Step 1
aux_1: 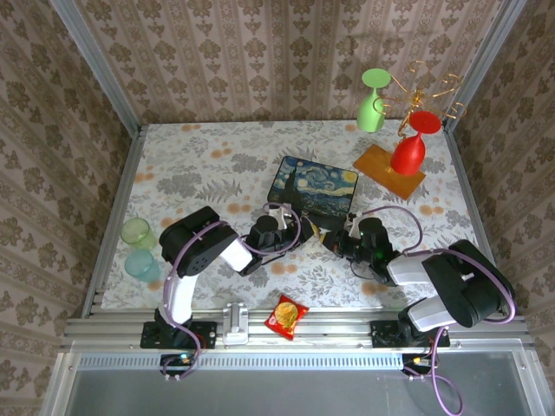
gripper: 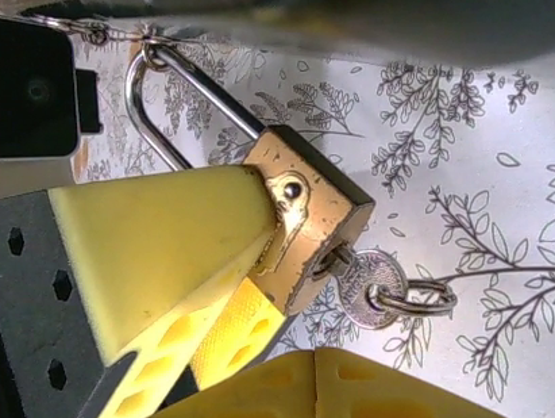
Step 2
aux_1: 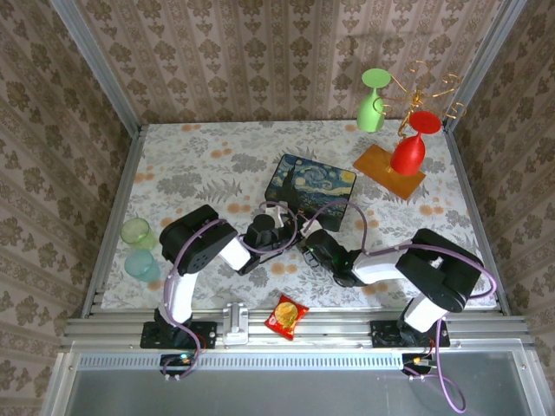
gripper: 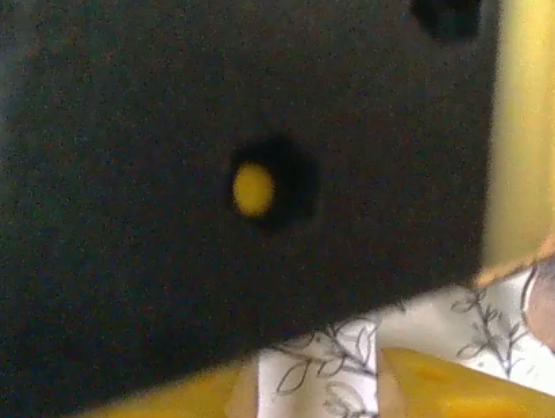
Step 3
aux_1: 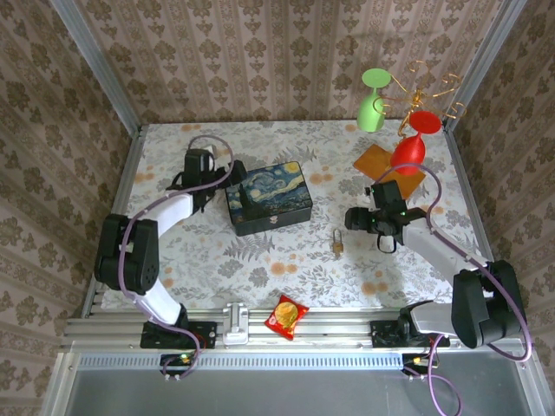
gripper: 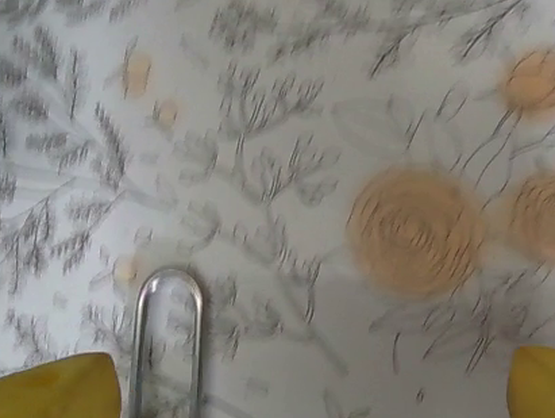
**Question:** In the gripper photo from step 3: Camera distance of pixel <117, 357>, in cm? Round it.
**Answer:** 18 centimeters

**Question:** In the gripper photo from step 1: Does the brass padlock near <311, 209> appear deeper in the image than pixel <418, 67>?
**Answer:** no

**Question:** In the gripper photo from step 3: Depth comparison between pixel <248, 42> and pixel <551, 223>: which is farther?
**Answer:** pixel <248, 42>

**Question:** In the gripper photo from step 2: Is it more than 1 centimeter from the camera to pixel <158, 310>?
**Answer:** yes

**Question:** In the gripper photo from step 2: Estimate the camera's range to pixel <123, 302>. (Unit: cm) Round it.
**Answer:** 3 centimeters

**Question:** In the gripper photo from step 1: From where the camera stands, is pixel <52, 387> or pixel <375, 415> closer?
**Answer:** pixel <375, 415>

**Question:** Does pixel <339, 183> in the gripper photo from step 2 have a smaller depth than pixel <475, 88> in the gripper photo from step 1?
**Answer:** yes

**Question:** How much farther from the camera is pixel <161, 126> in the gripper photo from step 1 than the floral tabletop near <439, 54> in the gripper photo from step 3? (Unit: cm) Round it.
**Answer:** 15 centimeters

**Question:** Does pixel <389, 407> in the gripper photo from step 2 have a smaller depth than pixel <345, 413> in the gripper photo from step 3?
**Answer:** yes

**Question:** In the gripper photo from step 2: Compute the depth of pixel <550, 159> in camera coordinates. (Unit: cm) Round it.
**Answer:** 4 centimeters

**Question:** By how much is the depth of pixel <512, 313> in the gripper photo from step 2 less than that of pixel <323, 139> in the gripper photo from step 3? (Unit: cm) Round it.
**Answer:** 6 centimeters

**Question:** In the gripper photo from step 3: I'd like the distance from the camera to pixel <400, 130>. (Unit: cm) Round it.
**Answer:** 16 centimeters

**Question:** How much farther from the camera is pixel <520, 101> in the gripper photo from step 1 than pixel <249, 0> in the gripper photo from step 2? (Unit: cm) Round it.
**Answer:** 8 centimeters

